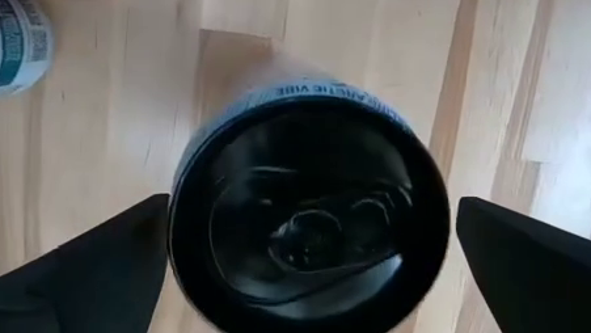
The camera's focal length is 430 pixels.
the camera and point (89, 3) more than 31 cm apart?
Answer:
No
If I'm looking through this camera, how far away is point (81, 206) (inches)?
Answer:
9.3 in
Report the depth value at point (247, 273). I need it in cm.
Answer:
9.4 cm
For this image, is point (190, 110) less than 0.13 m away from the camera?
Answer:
No
